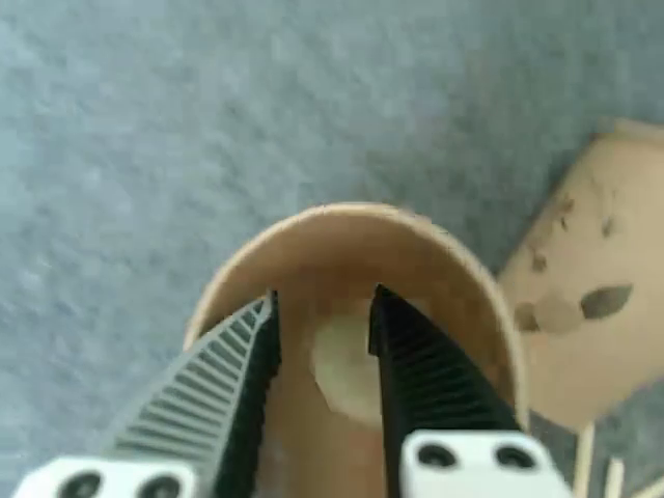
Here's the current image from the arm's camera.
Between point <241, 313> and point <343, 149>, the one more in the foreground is point <241, 313>.
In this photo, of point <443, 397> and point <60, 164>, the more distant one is point <60, 164>.
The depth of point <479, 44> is 17.7 cm.
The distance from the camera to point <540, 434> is 19.8 cm.
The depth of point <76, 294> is 17.2 cm.
